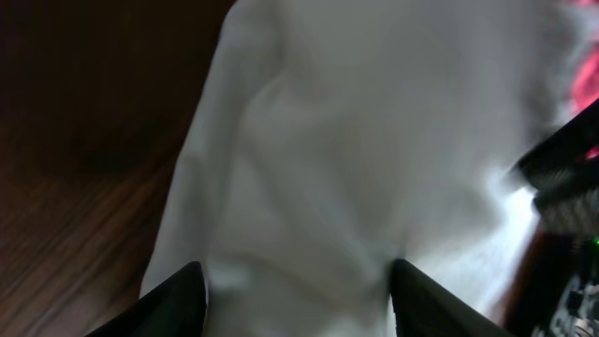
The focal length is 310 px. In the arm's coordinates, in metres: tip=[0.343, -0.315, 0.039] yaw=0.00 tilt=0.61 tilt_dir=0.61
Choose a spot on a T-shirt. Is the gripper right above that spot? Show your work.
T-shirt: pixel (338, 140)
Where the gripper would land: (258, 243)
Offset right in the picture ≈ 0.038 m
Offset up in the picture ≈ 0.041 m
Picture right, in the arm's axes = (cos(yaw), sin(yaw)) = (cos(0.00), sin(0.00)) = (1.000, 0.000)
Picture up, in the arm's axes = (-sin(yaw), cos(yaw)) = (0.000, 1.000)
Move = offset right × picture right + offset up × picture up = 0.038 × (1.000, 0.000) + 0.041 × (0.000, 1.000) = (0.038, 0.041) m
Goal = tip + move = (0.343, -0.315) + (0.038, 0.041) = (0.381, -0.274) m
Length of the move = √(0.038² + 0.041²) = 0.056 m
Lined up (within 0.02 m)? 0.056 ≥ 0.02, so no
